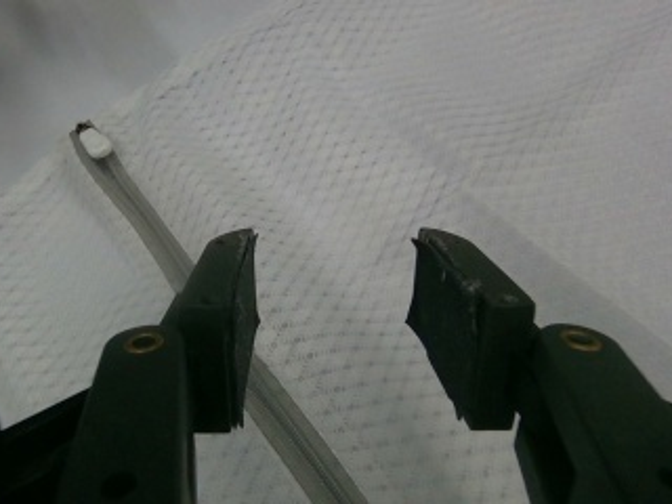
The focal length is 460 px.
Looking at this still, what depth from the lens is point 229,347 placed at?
7.2 cm

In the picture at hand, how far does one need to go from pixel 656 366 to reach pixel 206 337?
145mm

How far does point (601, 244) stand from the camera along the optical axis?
0.17m

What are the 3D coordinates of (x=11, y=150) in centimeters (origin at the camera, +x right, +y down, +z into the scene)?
(-16.0, -5.0, 21.5)

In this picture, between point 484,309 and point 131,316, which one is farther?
point 131,316

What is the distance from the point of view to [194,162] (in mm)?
198

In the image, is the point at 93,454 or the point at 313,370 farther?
the point at 313,370

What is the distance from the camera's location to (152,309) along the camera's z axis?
0.17m

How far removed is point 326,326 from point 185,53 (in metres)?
0.16

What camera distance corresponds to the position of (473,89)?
200mm

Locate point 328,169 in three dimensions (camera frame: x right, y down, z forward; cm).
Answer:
(-0.3, -3.4, 19.0)

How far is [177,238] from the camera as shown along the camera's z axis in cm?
18.3

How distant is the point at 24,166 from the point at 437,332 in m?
0.22

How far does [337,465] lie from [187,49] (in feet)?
0.68

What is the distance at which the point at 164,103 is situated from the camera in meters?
0.21

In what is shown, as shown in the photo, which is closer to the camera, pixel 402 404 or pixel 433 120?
pixel 402 404

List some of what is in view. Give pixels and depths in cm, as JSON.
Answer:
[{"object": "zipper", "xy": [150, 229], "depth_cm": 18.6}]

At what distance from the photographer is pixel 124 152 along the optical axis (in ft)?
0.67
